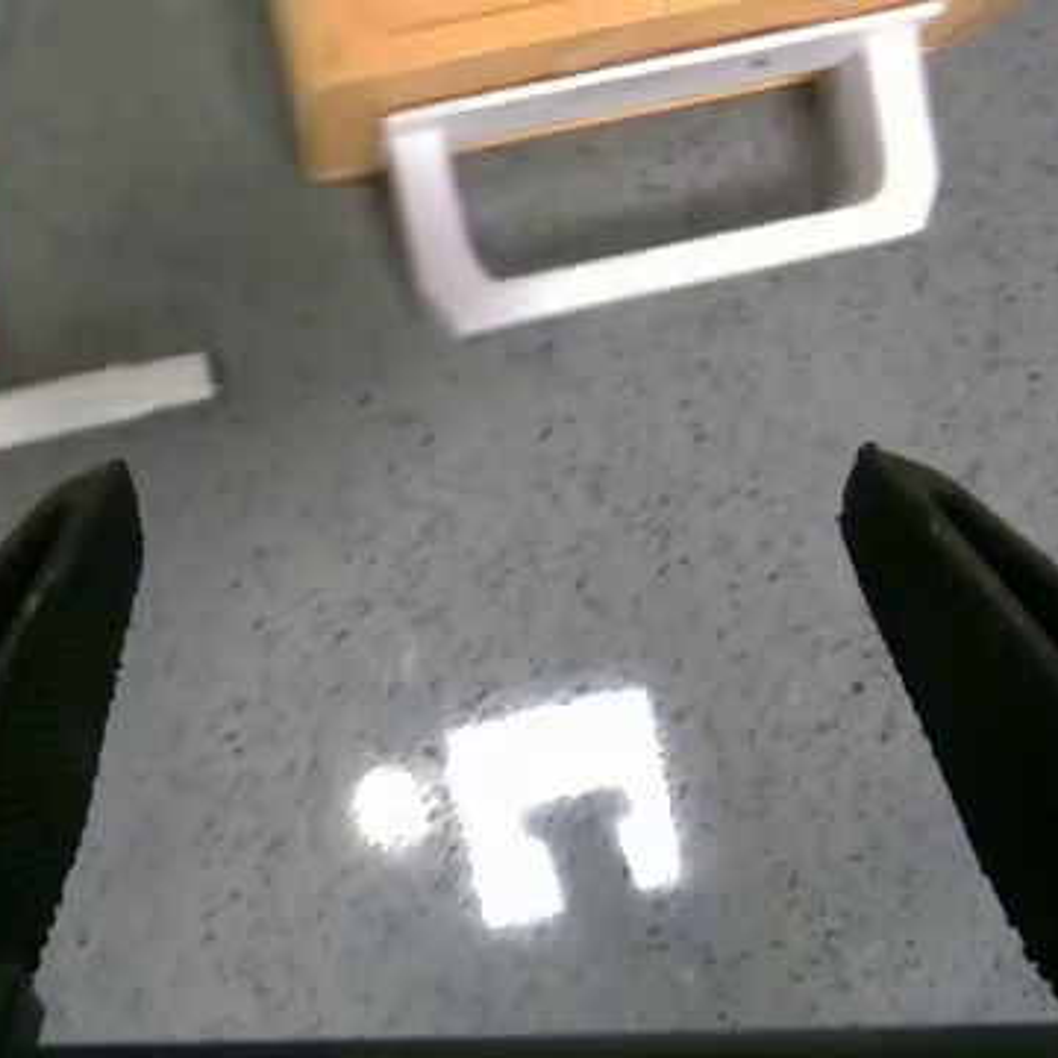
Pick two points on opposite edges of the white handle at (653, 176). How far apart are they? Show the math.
Actual size ≈ 14.7 cm
Edges: (404, 229), (931, 119)
Size in the image = √((931 - 404)² + (229 - 119)²) = 538 px
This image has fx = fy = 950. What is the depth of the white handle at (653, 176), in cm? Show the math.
Depth = focal length × actual size / size in the image = 950 × 14.7 / 538 = 26.0 cm
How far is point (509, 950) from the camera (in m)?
0.31
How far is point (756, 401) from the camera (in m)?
0.30
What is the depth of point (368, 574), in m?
0.30
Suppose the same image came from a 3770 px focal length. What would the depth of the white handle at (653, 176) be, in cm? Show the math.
Depth = focal length × actual size / size in the image = 3770 × 14.7 / 538 = 103.0 cm
